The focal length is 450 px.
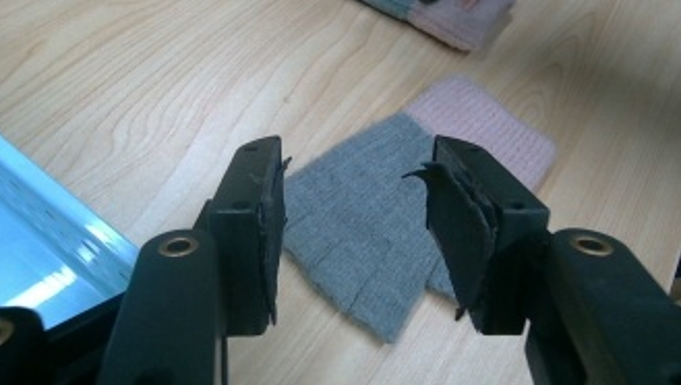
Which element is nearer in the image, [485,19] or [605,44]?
[485,19]

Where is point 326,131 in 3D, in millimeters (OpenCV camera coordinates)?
(-8, -34, 252)

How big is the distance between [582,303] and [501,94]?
259mm

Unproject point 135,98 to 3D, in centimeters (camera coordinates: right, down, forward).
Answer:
(-11.0, -5.0, 23.6)

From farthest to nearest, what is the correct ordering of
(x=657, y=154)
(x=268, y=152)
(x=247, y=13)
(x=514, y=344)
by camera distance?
(x=657, y=154), (x=247, y=13), (x=514, y=344), (x=268, y=152)

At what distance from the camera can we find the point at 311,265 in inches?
8.23

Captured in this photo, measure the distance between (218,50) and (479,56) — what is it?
0.175m

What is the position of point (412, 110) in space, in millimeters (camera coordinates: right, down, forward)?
(43, -49, 267)

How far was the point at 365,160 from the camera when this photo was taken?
240 millimetres

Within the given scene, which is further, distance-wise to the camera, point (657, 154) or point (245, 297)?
point (657, 154)

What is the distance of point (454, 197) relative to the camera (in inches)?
3.82

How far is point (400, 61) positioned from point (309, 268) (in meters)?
0.155

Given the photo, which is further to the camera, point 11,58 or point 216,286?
point 11,58

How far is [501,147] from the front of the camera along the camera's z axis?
26.4 centimetres

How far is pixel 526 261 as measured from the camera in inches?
3.21

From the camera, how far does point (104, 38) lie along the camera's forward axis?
0.249m

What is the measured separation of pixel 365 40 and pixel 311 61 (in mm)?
43

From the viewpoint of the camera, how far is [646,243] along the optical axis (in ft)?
0.877

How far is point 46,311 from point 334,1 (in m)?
0.246

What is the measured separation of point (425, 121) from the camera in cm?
26.3

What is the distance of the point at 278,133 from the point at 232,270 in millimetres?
170

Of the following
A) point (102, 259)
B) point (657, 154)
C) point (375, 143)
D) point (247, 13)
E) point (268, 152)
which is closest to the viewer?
point (268, 152)

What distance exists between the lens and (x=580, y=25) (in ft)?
1.158
